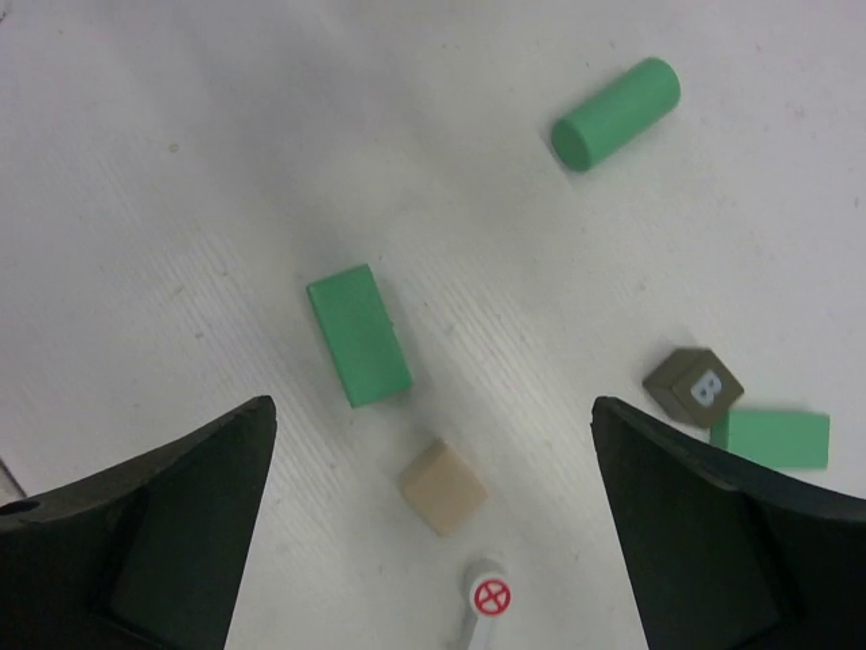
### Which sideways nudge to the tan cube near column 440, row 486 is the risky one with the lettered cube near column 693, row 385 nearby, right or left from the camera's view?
Right

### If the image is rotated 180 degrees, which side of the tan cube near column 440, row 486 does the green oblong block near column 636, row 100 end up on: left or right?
Left

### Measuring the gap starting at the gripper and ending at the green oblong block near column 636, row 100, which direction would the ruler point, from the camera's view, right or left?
Right

